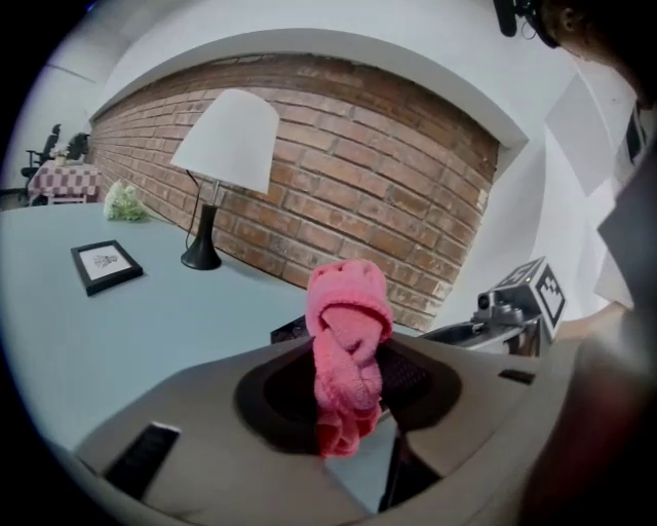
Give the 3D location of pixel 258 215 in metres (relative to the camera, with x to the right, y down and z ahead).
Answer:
(-0.204, -0.115, 0.374)

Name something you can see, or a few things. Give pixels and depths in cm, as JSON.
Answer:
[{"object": "cloth", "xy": [346, 344], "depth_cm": 7.9}]

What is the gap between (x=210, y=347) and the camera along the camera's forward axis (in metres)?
0.146

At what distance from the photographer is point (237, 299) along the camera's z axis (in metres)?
0.255

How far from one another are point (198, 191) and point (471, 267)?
83.7 centimetres

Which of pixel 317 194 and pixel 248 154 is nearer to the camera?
pixel 248 154

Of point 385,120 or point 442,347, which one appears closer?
point 442,347

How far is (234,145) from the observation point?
185 millimetres

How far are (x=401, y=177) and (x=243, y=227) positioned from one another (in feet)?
1.428

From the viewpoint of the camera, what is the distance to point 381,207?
14.27 inches

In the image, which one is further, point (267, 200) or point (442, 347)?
point (267, 200)

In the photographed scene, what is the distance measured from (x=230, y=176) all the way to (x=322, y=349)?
0.265m

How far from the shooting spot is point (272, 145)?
25.7 centimetres

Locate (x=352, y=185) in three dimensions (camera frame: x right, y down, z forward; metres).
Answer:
(0.041, -0.179, 0.355)

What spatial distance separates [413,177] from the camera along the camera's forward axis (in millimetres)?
344

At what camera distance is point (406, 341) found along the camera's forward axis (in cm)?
7.1

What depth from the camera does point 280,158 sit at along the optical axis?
0.346 m

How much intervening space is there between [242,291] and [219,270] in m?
0.088
